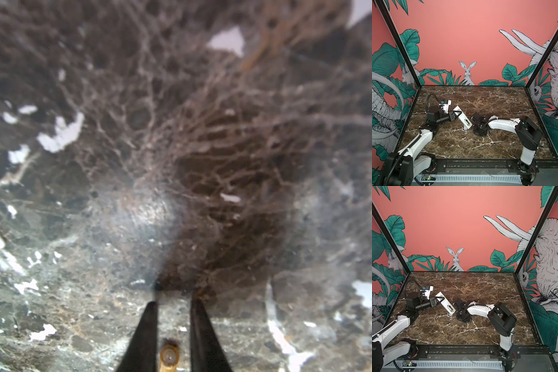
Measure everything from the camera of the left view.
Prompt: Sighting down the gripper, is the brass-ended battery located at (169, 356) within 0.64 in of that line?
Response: no

